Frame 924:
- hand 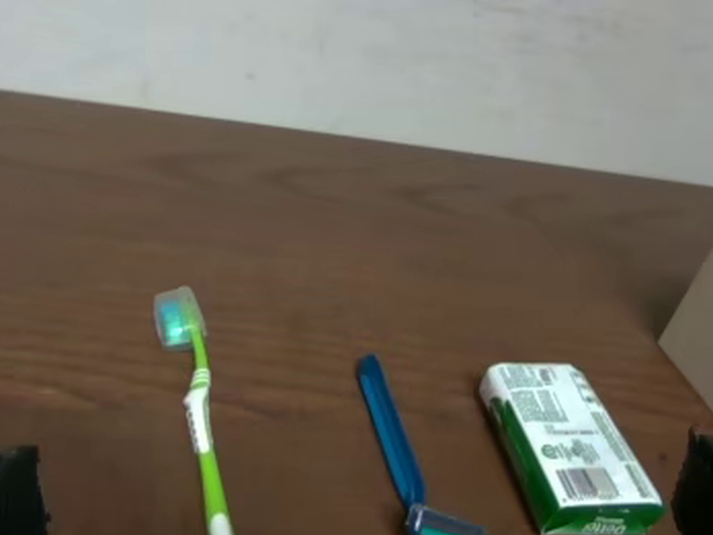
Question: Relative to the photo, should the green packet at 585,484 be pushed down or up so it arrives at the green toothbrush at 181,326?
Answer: Up

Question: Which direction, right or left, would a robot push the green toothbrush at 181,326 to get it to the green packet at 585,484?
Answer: Right

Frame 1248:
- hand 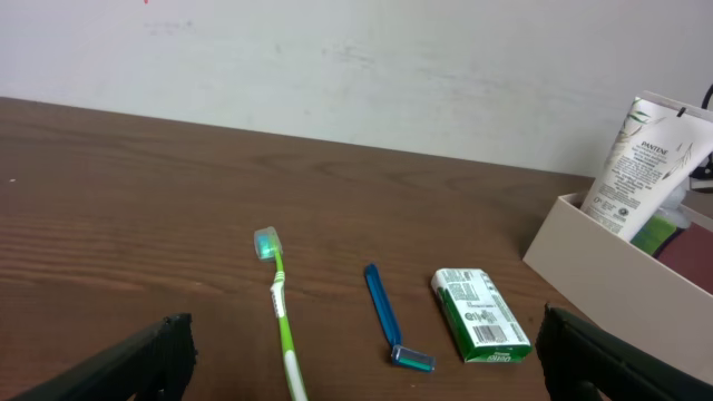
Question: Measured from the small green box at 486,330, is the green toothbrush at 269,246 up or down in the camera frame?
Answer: Up

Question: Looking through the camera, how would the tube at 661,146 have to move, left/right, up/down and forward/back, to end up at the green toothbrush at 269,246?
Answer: Left: 34.5 centimeters / down: 9.0 centimeters / forward: 4.0 centimeters

